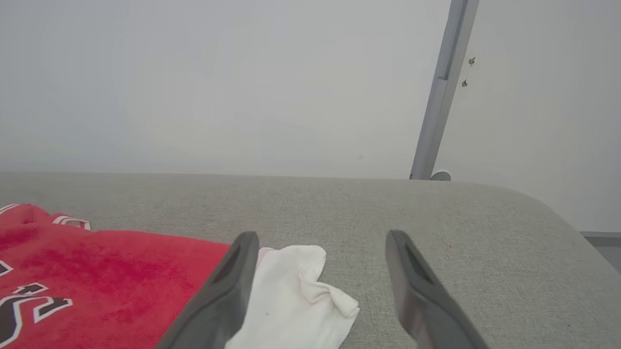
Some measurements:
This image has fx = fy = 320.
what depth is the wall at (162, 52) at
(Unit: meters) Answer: 0.49 m
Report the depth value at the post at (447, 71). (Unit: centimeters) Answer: 56 cm
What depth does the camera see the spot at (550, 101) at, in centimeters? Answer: 60 cm
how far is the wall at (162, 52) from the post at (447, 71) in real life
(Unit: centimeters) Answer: 47 cm
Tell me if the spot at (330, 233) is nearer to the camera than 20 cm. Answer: no
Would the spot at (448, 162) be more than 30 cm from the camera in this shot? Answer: yes
